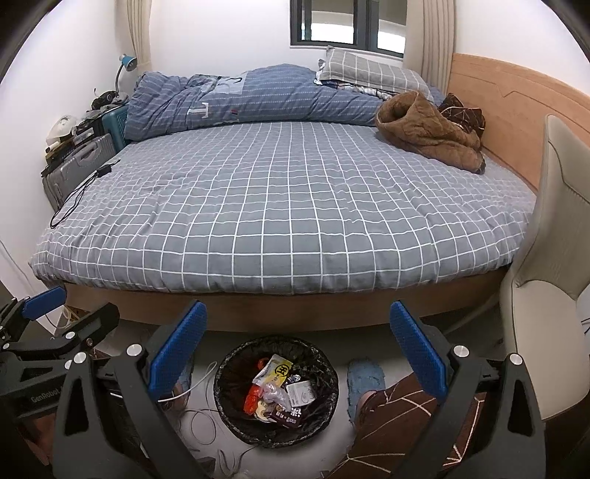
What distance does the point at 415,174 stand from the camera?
1.946 feet

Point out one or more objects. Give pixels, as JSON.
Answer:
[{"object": "chair", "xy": [546, 265]}]

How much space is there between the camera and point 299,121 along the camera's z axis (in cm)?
105.8

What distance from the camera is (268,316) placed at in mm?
472

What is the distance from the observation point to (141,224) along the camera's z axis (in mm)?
420

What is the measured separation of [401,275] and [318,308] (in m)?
0.181

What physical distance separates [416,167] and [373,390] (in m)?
0.706

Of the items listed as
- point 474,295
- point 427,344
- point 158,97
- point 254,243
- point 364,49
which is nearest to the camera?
point 427,344

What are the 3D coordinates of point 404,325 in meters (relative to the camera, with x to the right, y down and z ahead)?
(0.048, 0.039, 0.093)

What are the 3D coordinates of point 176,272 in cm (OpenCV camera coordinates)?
(-22.1, 5.7, 36.1)

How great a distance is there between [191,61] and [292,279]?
1.526 m

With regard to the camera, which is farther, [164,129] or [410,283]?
[164,129]

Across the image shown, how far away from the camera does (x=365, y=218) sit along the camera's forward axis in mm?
440

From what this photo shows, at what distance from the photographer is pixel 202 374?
2.130 ft

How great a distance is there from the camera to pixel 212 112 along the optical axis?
0.964 metres

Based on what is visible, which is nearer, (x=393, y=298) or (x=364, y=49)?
(x=393, y=298)

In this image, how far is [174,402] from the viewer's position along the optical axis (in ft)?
1.694

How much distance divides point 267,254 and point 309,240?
0.074 metres
